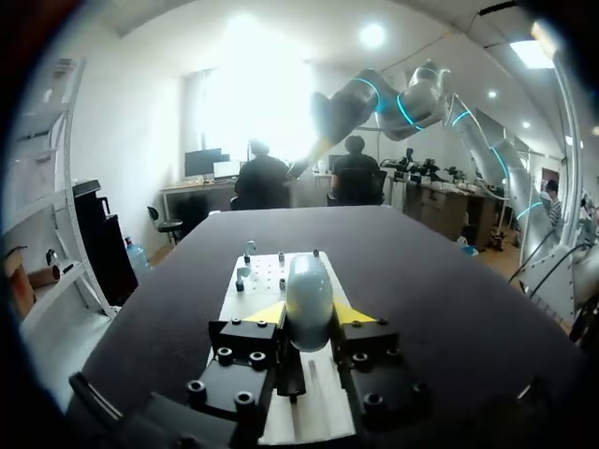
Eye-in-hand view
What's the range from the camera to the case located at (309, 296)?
9.0 cm
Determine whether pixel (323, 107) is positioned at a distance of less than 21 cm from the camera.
no
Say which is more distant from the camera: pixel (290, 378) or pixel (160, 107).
pixel (160, 107)
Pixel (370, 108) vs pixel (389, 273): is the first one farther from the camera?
yes
